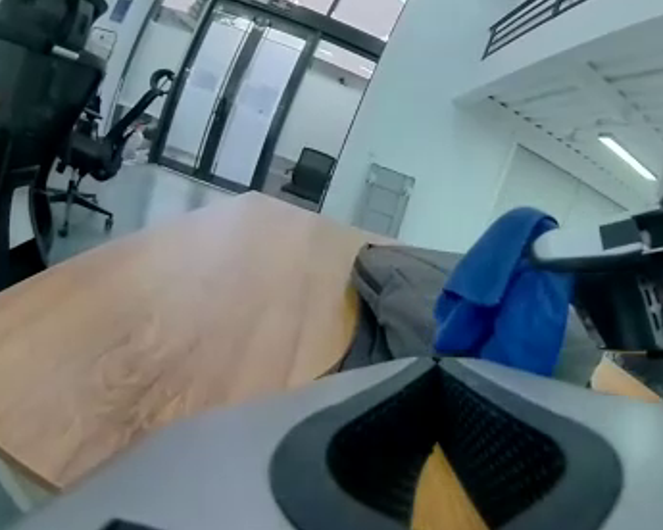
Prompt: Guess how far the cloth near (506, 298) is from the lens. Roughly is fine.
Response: The camera is 7 inches from the cloth near (506, 298).

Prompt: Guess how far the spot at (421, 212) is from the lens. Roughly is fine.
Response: The camera is 155 inches from the spot at (421, 212).

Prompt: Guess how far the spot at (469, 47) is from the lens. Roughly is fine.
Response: The camera is 122 inches from the spot at (469, 47).

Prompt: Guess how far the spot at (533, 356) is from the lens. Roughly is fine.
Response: The camera is 7 inches from the spot at (533, 356).

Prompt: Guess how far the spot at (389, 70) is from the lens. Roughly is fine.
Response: The camera is 131 inches from the spot at (389, 70).

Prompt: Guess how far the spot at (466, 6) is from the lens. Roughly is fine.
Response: The camera is 114 inches from the spot at (466, 6).

